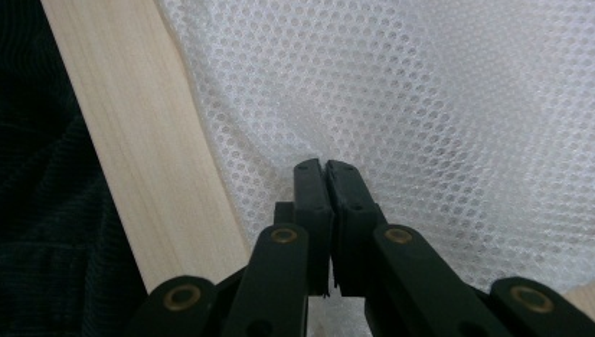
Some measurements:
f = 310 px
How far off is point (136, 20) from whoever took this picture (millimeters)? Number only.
129
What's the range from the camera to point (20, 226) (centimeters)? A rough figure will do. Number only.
14
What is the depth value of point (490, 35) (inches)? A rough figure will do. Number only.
5
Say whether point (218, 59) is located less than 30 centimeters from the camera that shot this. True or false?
True.
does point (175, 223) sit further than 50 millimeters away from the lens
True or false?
True.
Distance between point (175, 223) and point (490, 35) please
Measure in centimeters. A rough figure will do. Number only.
14
